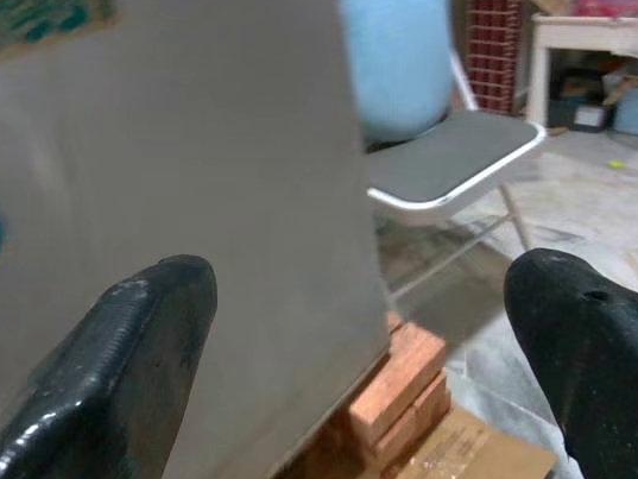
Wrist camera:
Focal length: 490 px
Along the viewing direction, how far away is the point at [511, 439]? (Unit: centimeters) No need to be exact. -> About 86 centimeters.
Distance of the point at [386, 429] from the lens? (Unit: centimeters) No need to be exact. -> The camera is 78 centimeters from the point at [386, 429].
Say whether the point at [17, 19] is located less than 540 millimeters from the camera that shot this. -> yes
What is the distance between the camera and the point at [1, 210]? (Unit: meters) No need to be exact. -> Roughly 0.33 meters from the viewpoint.
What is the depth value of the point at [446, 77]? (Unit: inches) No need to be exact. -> Looks like 40 inches.
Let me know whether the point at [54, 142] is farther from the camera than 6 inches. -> yes
